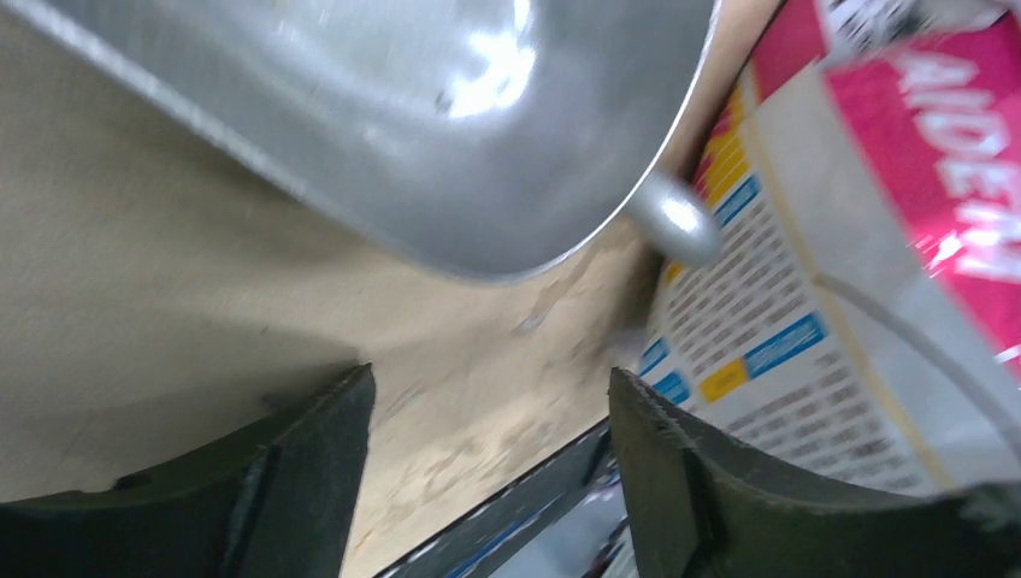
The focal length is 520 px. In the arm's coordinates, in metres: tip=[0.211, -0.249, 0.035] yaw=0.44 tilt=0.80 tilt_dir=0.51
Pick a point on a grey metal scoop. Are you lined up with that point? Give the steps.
Grey metal scoop: pixel (462, 121)
Where the gripper would land if it went straight down: (426, 324)
Offset right in the picture ≈ 0.015 m
Offset up in the picture ≈ 0.065 m
Picture right, in the arm's axes = (cos(yaw), sin(yaw)) = (cos(0.44), sin(0.44)) = (0.905, 0.426)
Picture up, in the arm's axes = (-sin(yaw), cos(yaw)) = (-0.426, 0.905)
Move = offset right × picture right + offset up × picture up = 0.015 × (0.905, 0.426) + 0.065 × (-0.426, 0.905) = (-0.014, 0.065) m
Target = tip + move = (0.211, -0.249) + (-0.014, 0.065) = (0.197, -0.184) m
Length of the move = √((-0.014)² + 0.065²) = 0.066 m
Lined up (within 0.02 m)? 0.066 ≥ 0.02, so no
